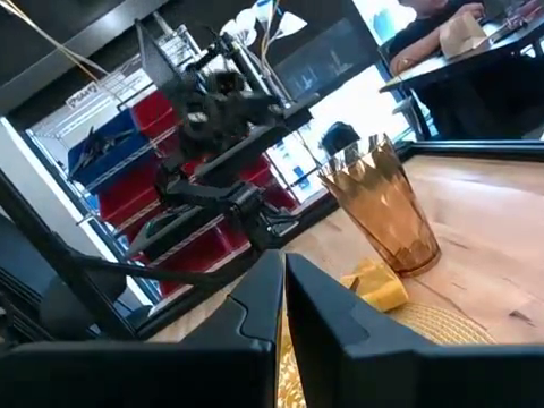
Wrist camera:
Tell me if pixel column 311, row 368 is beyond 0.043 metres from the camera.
yes
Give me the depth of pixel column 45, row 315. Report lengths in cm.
Around 169.9 centimetres.
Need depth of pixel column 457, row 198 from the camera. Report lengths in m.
Pixel column 457, row 198 sits about 0.530 metres away.
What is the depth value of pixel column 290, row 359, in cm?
Approximately 41.3 centimetres.
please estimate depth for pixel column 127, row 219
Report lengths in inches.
Its depth is about 107.4 inches.
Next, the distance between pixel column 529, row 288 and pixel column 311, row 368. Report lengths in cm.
Estimated: 32.9 centimetres.
